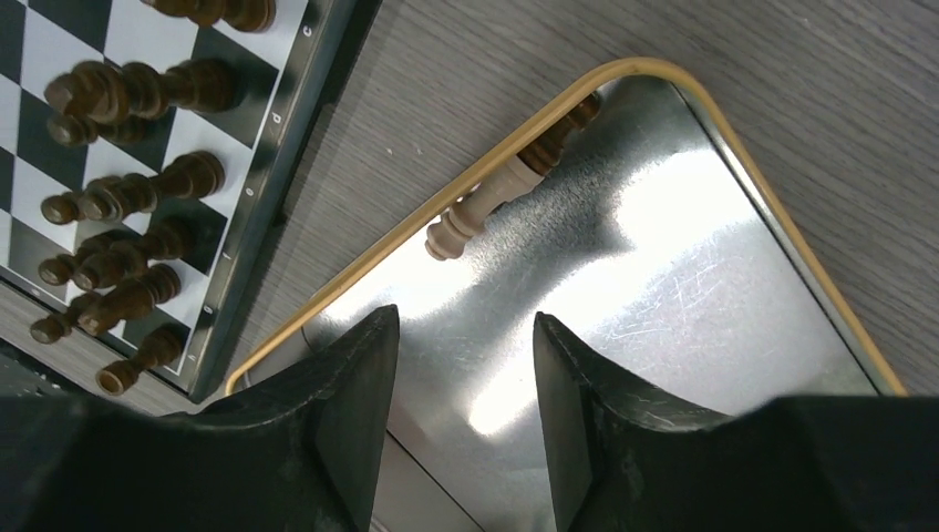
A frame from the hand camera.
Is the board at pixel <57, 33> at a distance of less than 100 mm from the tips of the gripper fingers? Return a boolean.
false
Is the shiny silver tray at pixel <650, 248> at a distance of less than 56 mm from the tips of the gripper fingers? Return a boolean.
false
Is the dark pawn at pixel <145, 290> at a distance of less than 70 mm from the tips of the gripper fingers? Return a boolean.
false
